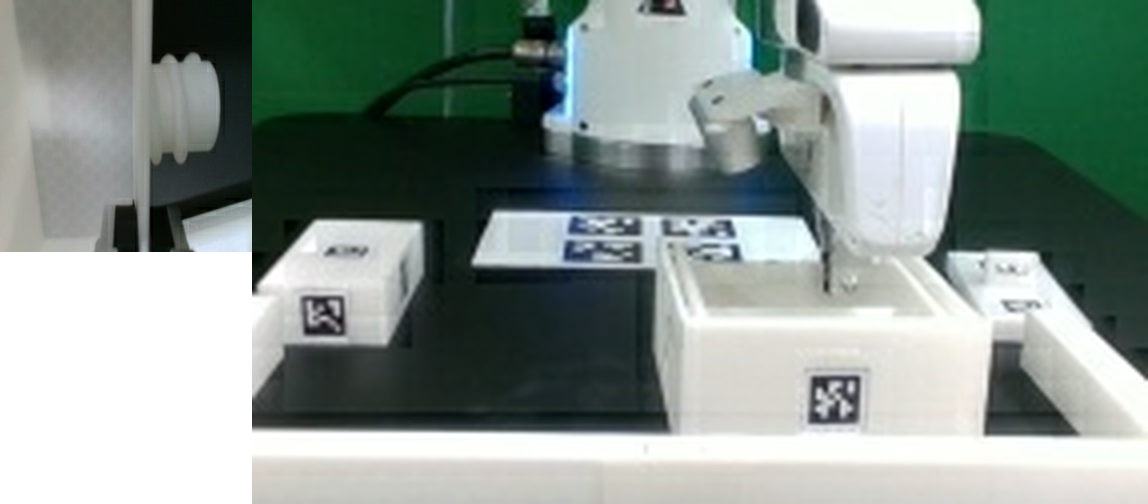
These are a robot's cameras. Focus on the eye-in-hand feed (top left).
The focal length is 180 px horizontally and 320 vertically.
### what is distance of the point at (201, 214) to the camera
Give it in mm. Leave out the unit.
118

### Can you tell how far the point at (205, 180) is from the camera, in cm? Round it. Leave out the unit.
11

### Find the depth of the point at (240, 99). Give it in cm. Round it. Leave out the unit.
10

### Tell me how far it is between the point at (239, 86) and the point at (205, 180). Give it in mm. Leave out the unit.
37

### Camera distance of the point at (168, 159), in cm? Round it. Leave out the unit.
11

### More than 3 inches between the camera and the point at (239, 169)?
yes

